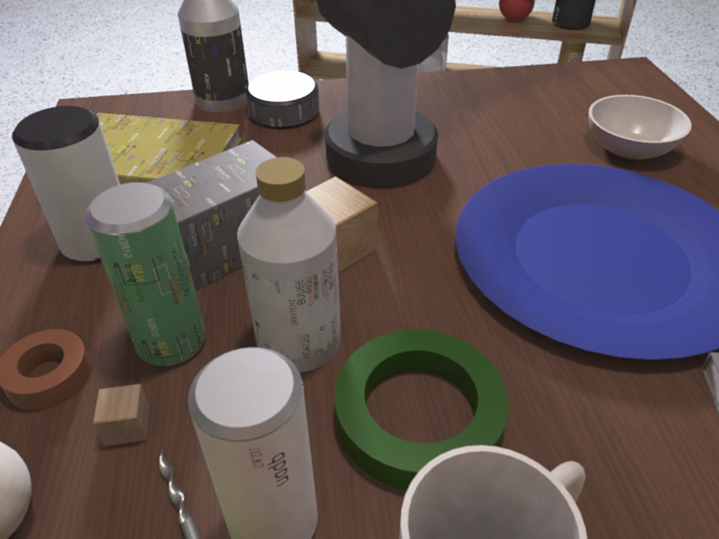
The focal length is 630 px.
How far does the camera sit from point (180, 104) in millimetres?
778

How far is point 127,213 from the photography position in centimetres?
39.0

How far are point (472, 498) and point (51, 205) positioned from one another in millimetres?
403

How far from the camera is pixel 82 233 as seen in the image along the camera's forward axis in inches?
20.99

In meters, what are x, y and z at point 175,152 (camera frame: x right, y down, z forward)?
(-0.193, -0.123, 0.660)

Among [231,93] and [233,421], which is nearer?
[233,421]

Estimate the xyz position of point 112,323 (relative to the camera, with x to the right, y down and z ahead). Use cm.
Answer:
(-19.8, 4.4, 50.4)

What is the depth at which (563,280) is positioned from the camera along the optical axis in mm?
530

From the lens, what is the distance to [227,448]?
11.00 inches

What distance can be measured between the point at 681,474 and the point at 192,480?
0.31 metres

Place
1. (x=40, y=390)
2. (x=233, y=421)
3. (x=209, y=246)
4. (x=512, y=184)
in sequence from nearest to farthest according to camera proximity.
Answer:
(x=233, y=421), (x=40, y=390), (x=209, y=246), (x=512, y=184)

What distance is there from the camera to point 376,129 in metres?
0.62

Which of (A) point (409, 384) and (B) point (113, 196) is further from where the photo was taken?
(A) point (409, 384)

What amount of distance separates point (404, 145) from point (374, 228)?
0.420ft

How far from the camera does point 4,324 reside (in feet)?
1.66

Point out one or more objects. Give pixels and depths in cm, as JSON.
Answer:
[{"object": "bowl", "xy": [637, 126], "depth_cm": 70.8}]

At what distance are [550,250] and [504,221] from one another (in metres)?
0.05

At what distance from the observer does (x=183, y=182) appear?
0.52 metres
